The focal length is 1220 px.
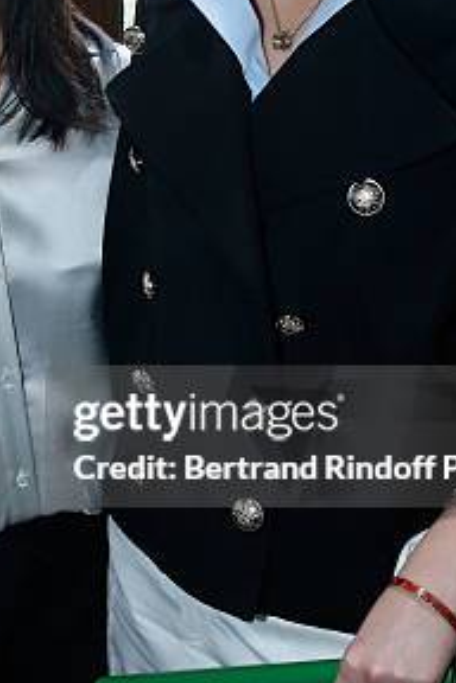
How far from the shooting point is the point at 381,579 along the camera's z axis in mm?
926

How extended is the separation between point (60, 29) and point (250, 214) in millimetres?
329

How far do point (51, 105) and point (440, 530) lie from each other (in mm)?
466

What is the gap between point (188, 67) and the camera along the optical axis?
90 centimetres

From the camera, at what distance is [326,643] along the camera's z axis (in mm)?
952

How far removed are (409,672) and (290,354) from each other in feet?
0.73

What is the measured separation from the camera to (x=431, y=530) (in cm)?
87

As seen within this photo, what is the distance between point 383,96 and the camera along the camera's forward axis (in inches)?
31.5

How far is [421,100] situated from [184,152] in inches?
7.3

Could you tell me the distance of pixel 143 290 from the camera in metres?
0.95

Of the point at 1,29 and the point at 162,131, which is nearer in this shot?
the point at 162,131

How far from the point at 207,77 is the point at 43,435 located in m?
0.35

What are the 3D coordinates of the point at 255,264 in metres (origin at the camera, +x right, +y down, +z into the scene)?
(0.02, -0.05, 0.84)

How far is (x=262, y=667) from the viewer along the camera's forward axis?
88cm

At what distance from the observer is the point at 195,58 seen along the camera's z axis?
90 cm

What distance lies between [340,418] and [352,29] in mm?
281

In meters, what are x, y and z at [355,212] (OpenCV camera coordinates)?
(0.09, -0.09, 0.82)

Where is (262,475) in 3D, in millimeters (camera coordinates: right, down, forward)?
(26, 101, 954)

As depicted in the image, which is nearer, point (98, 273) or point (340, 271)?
point (340, 271)

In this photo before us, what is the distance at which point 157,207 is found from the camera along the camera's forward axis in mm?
916
